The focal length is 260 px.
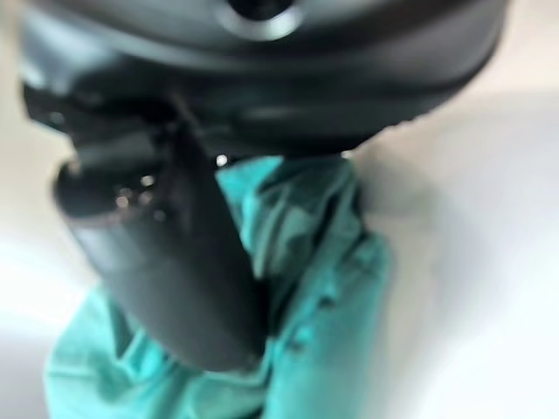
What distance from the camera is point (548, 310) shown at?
0.244ft

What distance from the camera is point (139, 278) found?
0.068 metres

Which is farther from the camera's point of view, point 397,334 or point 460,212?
point 397,334

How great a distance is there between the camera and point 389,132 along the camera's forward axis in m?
0.123

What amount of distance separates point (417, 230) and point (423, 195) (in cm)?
1.2

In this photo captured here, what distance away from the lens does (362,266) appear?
0.297ft

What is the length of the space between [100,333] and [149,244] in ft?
0.245

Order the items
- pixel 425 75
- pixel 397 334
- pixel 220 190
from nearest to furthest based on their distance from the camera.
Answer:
pixel 425 75 → pixel 220 190 → pixel 397 334

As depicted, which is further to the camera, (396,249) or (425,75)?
(396,249)

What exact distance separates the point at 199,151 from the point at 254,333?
0.185 ft

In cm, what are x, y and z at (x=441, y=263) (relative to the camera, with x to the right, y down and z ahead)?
(5.8, 1.6, 9.3)

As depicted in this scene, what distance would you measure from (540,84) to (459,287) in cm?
7.9

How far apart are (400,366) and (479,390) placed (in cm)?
2.4

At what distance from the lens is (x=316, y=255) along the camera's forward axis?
0.094 meters

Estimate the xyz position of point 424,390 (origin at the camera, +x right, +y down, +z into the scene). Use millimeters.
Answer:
(51, 61, 91)

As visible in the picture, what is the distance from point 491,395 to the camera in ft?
0.254

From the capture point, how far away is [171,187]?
62mm

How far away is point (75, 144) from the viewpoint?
0.051m

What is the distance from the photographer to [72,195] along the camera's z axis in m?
0.054

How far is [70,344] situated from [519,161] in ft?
0.611

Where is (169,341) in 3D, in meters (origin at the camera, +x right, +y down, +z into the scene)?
(-0.034, 0.038, 0.081)

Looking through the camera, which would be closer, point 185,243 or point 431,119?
point 185,243

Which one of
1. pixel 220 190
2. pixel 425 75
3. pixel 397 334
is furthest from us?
pixel 397 334
